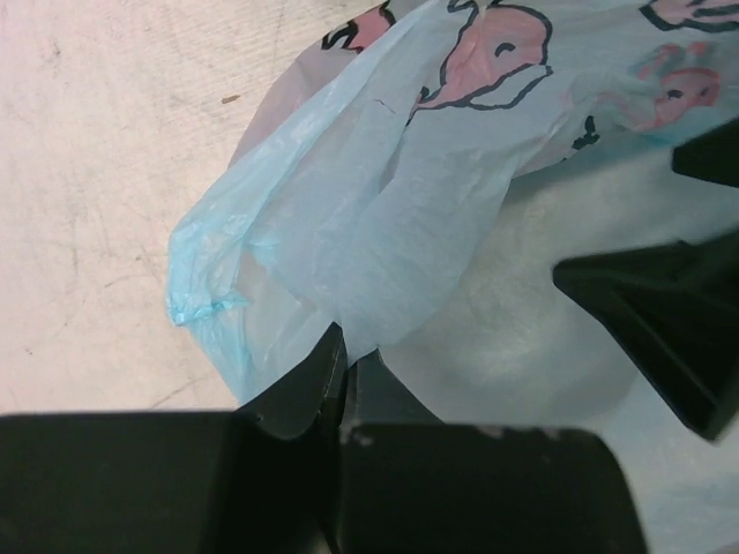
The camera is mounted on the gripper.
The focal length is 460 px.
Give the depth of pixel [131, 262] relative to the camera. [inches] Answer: Estimated at 12.2 in.
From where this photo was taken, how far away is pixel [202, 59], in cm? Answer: About 28.9 cm.
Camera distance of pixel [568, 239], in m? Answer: 0.273 m or so.
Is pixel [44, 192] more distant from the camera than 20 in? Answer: No.
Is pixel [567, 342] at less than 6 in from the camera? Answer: No.
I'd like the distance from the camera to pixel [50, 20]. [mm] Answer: 300 mm from the camera.
